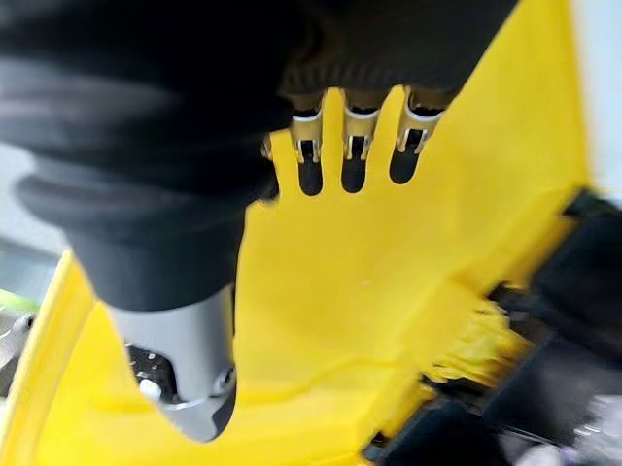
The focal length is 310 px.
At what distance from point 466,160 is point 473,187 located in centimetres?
3.5

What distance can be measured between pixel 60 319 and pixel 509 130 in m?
0.327

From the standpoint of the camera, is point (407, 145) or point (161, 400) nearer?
point (161, 400)

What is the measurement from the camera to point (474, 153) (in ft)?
0.801

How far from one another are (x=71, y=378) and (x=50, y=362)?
0.014m

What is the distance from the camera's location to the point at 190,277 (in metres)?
0.062

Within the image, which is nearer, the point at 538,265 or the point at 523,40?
the point at 523,40

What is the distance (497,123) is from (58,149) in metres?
0.289

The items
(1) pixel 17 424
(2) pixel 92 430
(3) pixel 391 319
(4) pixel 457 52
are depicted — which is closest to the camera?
(4) pixel 457 52

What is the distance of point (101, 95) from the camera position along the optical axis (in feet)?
0.133

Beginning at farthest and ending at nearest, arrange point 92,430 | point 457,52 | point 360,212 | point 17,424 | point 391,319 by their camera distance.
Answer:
point 391,319, point 360,212, point 92,430, point 17,424, point 457,52

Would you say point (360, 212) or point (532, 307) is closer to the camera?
point (360, 212)

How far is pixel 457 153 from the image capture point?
0.763 ft

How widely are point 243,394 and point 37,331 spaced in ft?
0.477

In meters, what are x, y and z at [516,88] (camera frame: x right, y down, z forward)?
(0.169, -0.121, 0.235)

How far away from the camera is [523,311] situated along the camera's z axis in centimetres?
30.3

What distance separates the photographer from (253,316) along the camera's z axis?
0.719ft

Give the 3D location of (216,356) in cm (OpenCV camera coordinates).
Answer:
(-2.0, 2.7, 7.6)

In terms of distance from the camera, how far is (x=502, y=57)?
0.227 metres

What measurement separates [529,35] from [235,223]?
28.7cm

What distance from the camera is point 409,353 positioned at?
0.308m

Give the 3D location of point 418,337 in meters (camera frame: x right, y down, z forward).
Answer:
(0.121, 0.090, 0.304)

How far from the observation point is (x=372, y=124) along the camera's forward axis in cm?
13.8
